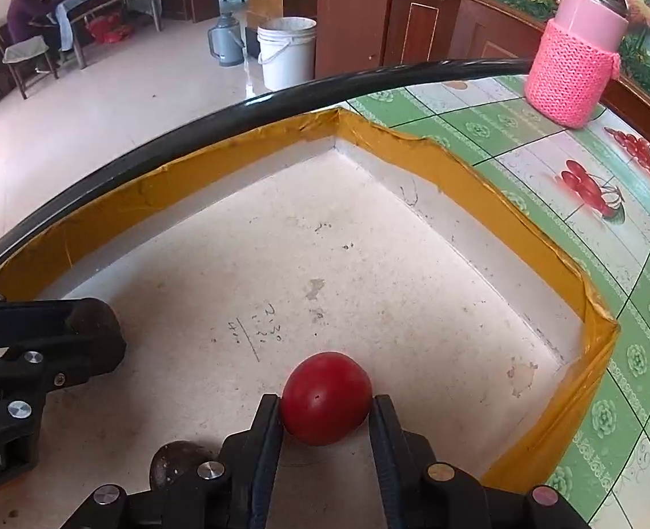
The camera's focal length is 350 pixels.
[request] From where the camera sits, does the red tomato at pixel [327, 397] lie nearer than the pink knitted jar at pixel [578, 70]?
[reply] yes
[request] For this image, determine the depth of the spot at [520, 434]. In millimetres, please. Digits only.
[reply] 118
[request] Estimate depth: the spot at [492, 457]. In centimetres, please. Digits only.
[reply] 11.3
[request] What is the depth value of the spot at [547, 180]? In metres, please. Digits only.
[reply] 0.218
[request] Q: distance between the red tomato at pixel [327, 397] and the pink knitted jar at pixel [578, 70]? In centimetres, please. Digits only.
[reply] 34.8
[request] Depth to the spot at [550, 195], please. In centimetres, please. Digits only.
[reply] 20.8
